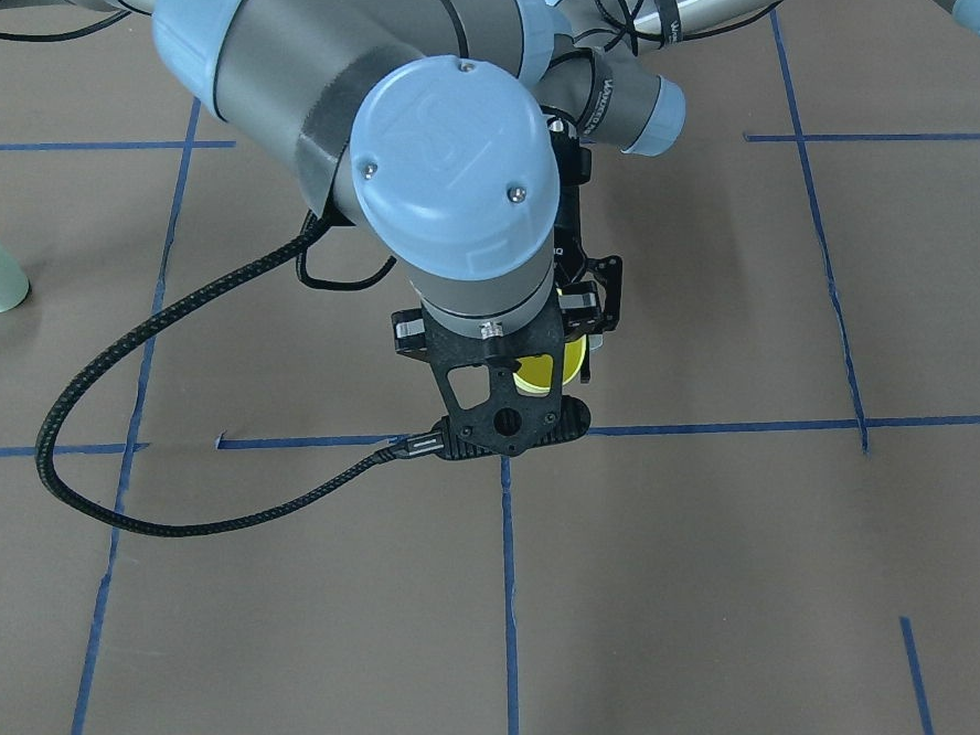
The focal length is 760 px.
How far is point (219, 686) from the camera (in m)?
0.723
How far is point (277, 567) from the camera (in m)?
0.769
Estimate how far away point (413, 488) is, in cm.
80.7
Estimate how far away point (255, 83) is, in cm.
30.7
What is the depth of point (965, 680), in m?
0.753
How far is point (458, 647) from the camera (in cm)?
74.8
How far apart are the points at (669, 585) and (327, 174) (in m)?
0.605
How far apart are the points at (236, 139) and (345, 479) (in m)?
0.474
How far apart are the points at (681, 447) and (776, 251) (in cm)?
29.2
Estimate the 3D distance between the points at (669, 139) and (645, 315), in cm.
23.4
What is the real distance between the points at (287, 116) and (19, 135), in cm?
89.3
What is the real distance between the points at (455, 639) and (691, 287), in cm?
47.6
